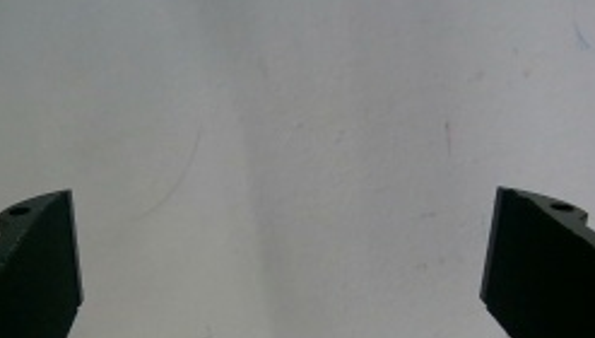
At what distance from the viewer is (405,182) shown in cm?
26.6

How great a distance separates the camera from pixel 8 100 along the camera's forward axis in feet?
0.739

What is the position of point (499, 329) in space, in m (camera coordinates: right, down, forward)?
(0.108, 0.087, 0.296)

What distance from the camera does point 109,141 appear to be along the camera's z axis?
0.237 m

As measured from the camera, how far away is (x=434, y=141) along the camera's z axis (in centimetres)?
26.4

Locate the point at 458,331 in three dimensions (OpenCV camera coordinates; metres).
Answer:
(0.085, 0.088, 0.292)

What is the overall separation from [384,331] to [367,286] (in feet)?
0.096

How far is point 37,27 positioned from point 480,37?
201mm

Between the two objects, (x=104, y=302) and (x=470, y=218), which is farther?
(x=470, y=218)

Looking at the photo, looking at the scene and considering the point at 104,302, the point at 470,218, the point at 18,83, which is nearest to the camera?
the point at 18,83

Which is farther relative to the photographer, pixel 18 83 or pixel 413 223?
pixel 413 223

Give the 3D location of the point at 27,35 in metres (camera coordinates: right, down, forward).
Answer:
(-0.120, -0.060, 0.221)

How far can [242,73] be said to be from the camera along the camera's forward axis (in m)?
0.240

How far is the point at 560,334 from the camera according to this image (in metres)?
0.090

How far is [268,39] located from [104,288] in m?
0.146

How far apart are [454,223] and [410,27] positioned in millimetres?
99

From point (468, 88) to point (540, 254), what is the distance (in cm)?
17.7

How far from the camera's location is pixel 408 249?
275mm

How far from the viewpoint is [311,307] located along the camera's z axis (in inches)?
10.80

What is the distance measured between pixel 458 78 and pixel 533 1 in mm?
46

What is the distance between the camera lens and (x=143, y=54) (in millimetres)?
231

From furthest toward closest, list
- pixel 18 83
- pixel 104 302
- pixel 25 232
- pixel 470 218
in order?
pixel 470 218 → pixel 104 302 → pixel 18 83 → pixel 25 232
